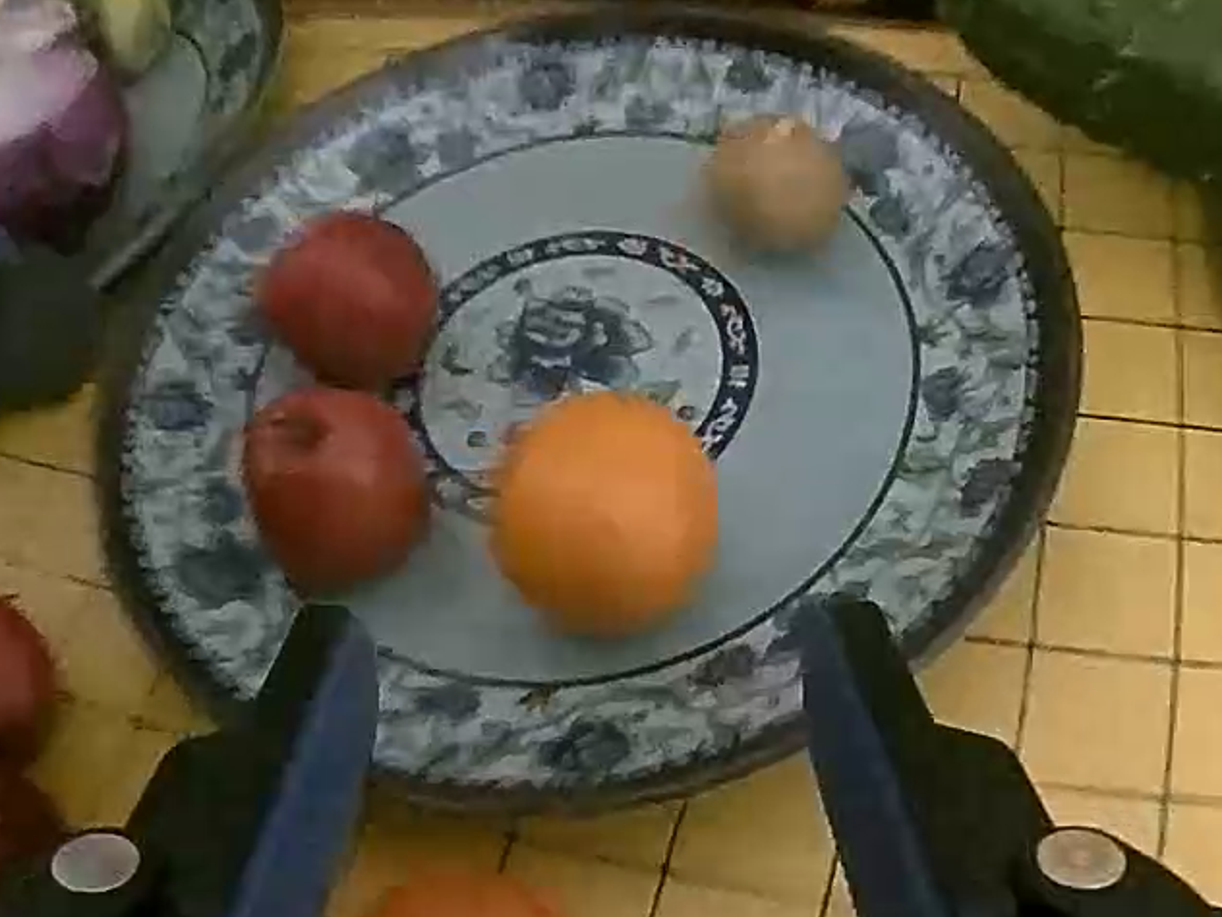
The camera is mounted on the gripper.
The true width of the orange near column 610, row 509 is 3.2 cm.
Checking the plate near column 878, row 395 against the orange near column 610, row 509, the one with less depth is the orange.
